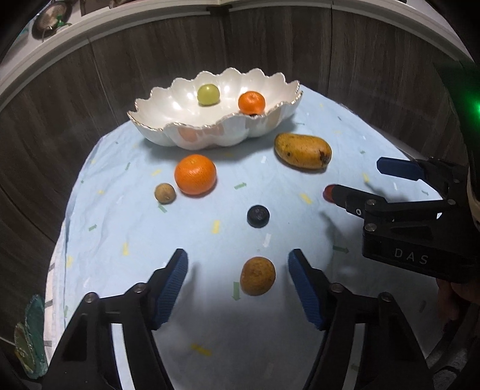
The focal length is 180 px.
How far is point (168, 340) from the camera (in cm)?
10.5
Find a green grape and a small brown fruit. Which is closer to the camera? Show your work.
Green grape: at (209, 94), depth ≈ 31.2 cm
Small brown fruit: at (165, 195), depth ≈ 18.3 cm
Comparison: 18.3 < 31.2
Closer to the camera: small brown fruit
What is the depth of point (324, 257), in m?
0.140
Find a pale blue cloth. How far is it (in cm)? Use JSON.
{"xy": [255, 341], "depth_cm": 10.4}
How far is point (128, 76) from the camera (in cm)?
33.3
